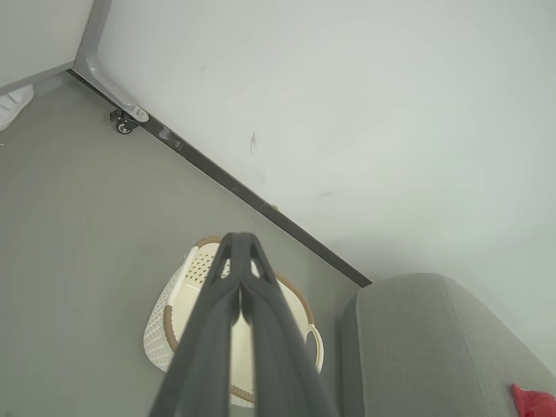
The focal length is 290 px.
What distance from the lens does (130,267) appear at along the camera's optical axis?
51.9cm

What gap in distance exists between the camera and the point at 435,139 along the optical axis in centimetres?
70.0

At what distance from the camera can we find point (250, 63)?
627mm

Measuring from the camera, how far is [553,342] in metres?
1.158

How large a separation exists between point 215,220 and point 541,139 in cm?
77.8

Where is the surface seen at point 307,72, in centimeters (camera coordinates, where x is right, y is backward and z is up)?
(6.5, -62.9, 30.0)

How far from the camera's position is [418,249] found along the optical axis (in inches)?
36.72

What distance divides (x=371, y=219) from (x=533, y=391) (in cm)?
48.9

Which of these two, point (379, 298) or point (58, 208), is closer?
point (58, 208)

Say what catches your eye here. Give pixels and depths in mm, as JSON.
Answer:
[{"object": "seat", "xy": [424, 347], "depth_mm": 591}, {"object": "clothing", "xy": [547, 402], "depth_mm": 482}, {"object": "basket", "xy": [164, 341], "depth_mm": 386}]

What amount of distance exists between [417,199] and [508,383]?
1.445 ft

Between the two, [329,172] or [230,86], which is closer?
[230,86]

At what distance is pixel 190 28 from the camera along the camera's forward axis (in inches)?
23.16

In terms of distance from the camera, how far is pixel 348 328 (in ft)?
2.535

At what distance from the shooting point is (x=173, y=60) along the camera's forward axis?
0.633m

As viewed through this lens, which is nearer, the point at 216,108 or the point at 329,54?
the point at 329,54

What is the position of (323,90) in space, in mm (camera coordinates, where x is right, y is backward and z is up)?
(102, -653, 267)

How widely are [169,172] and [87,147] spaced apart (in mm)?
201
